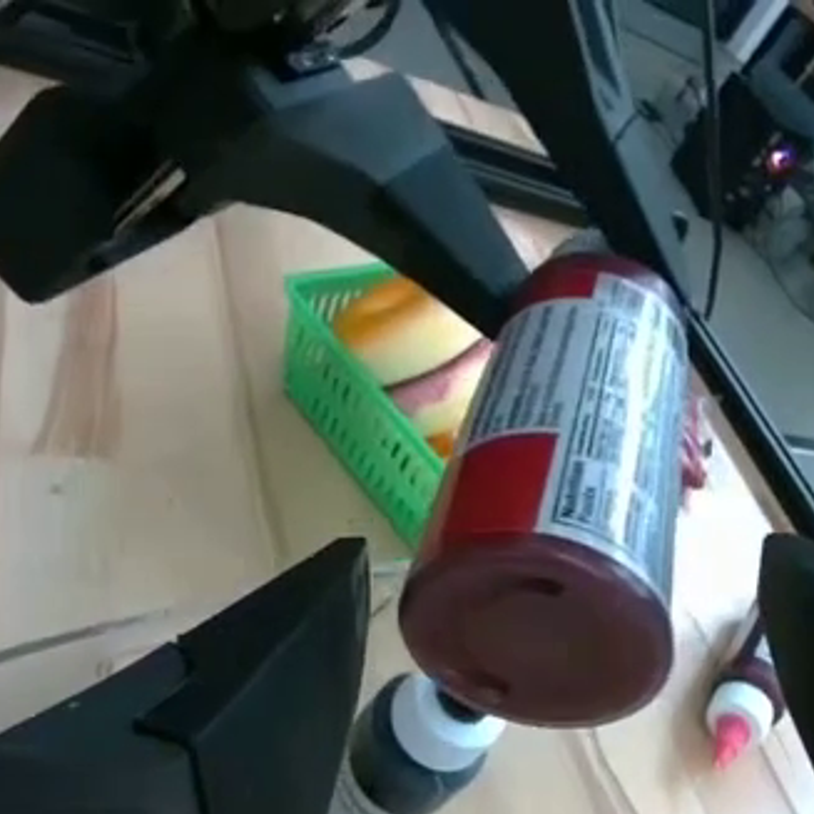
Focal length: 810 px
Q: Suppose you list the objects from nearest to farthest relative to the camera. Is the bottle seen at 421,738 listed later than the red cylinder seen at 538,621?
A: Yes.
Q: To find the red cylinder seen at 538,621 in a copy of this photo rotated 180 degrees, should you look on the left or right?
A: Left.
